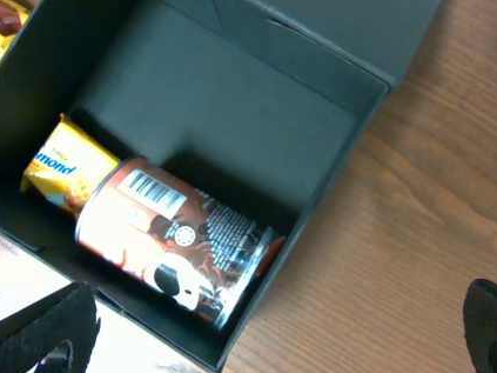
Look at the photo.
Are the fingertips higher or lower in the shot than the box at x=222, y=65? Lower
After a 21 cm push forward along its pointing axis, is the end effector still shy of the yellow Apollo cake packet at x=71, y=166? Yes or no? No
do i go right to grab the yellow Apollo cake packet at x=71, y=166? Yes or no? No
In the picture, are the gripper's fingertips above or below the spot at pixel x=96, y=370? Above
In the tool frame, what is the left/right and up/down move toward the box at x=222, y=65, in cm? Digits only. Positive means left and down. 4.1, -2.4
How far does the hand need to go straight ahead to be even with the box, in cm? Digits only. 22.3
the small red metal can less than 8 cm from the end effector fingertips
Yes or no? No
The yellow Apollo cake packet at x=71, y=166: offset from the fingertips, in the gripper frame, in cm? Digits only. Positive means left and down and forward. 13.8, 3.2, 16.1
